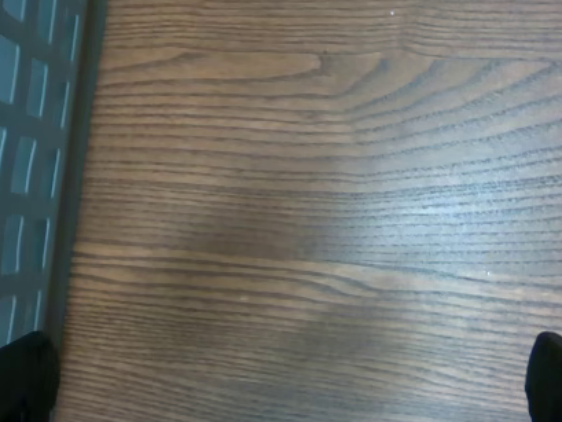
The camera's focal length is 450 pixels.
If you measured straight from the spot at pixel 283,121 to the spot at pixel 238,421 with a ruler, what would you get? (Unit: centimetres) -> 17.4
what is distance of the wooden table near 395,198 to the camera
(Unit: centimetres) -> 25.2
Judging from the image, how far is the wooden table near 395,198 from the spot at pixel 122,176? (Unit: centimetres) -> 16.4
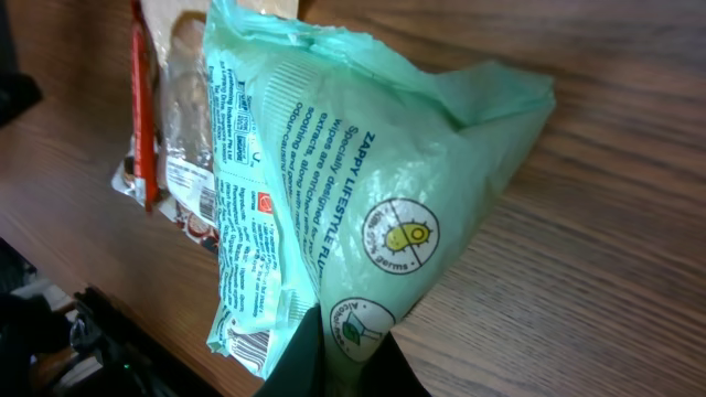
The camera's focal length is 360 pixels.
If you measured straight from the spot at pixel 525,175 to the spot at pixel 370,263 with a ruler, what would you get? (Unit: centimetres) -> 12.2
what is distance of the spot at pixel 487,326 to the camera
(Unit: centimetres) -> 19.2
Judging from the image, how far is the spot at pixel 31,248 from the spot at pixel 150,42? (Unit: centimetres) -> 52.5
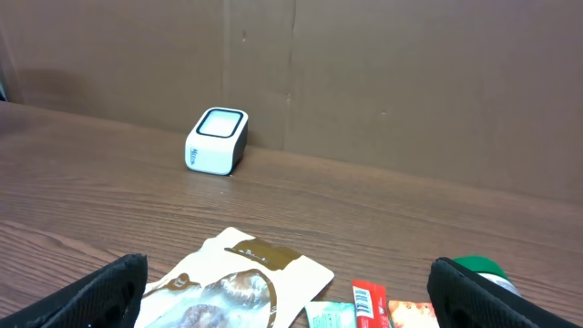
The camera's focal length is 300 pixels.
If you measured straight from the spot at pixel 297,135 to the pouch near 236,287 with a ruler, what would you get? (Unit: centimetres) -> 39.8
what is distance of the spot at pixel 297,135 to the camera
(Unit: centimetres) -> 63.1
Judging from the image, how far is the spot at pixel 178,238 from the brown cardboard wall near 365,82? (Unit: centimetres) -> 41.7
